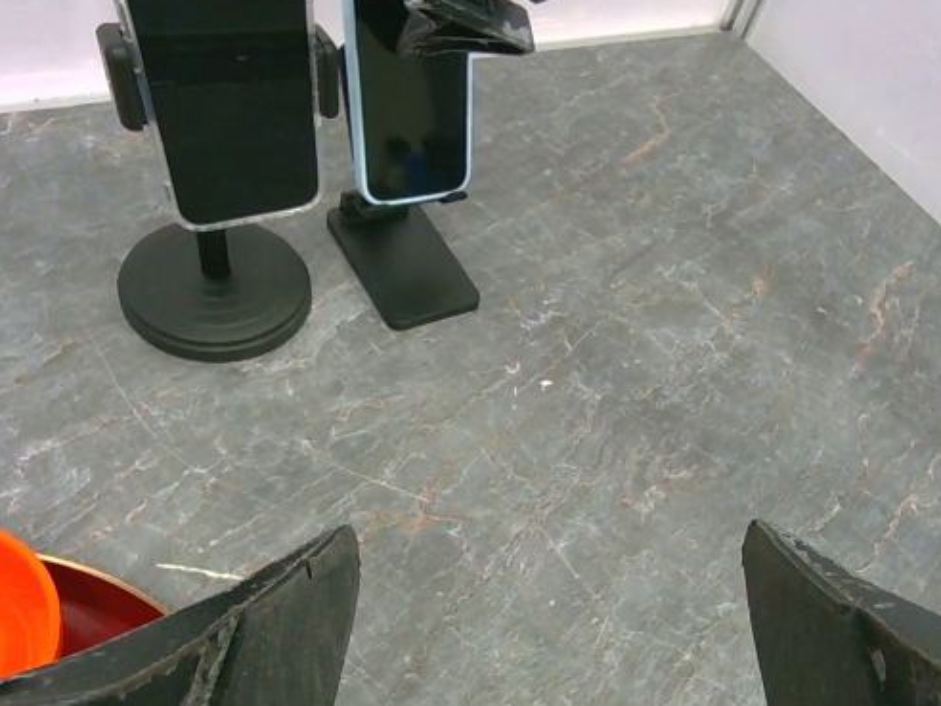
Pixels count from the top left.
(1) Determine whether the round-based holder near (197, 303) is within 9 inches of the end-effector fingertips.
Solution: No.
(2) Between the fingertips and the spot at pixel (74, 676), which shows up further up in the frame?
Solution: The fingertips.
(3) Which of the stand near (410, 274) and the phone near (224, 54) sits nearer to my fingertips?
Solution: The phone.
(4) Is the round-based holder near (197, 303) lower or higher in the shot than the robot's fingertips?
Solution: Higher.
